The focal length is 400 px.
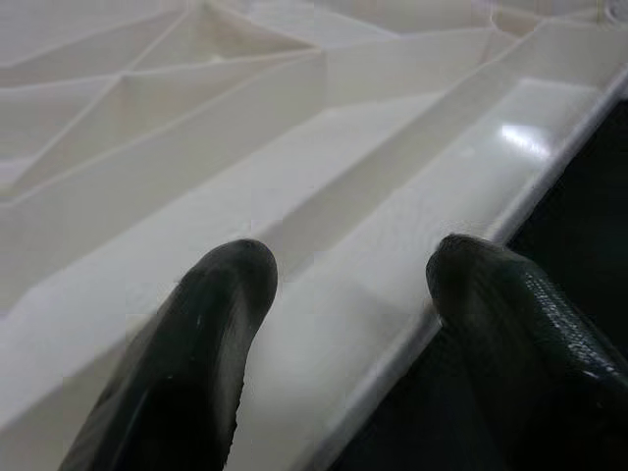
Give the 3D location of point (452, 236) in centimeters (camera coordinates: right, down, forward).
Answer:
(3.4, 0.0, 10.4)

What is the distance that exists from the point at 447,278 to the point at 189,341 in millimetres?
59

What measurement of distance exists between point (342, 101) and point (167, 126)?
95 mm

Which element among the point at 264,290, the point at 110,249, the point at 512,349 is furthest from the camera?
the point at 110,249

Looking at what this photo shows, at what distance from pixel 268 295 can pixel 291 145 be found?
0.115 metres

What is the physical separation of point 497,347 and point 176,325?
0.053 meters

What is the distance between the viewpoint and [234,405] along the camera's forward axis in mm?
69

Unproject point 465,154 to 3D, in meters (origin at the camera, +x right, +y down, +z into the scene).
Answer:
(0.070, -0.040, 0.191)

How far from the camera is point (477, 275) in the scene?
0.259ft

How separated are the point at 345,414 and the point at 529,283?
5.8 cm

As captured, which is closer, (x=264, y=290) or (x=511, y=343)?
(x=511, y=343)

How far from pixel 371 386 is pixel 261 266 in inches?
1.75

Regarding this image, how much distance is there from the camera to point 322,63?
207 millimetres

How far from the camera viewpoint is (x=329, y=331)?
0.412 ft

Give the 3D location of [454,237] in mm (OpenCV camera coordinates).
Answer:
(34, 0, 102)

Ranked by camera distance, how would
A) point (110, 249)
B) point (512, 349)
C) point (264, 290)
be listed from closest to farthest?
point (512, 349) → point (264, 290) → point (110, 249)

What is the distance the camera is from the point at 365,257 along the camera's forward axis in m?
0.148

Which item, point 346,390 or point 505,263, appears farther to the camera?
point 346,390

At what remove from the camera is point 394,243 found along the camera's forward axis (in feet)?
0.499

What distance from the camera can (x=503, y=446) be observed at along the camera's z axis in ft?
0.226

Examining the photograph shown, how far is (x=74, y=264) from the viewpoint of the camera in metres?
0.141

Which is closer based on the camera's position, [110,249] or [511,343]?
[511,343]

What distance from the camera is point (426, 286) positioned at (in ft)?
0.432
